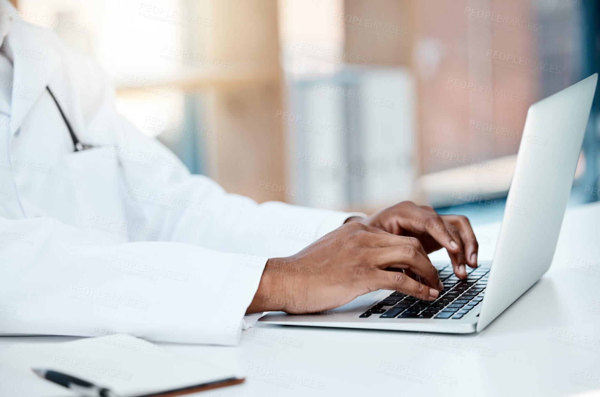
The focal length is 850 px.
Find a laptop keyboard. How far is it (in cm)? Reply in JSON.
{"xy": [443, 303], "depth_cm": 84.2}
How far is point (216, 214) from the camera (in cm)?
115.6
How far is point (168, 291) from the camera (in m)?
0.813
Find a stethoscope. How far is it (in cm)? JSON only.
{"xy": [69, 128], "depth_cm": 114.5}
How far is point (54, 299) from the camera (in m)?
0.814
